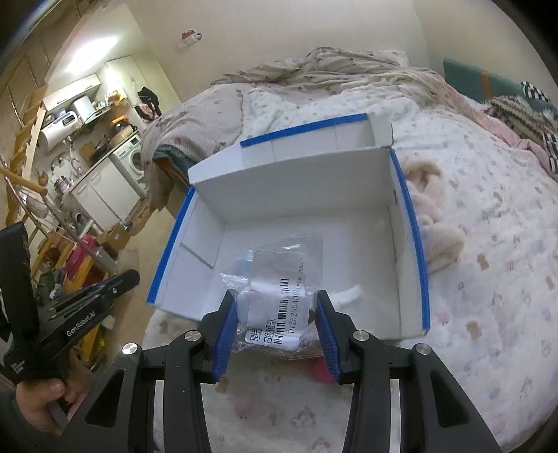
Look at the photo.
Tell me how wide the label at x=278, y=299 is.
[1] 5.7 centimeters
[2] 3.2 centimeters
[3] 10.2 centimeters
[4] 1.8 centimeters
2

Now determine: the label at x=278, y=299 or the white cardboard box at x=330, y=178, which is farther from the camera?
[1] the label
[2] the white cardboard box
2

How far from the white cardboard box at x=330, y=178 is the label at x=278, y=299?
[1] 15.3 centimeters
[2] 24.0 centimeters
2

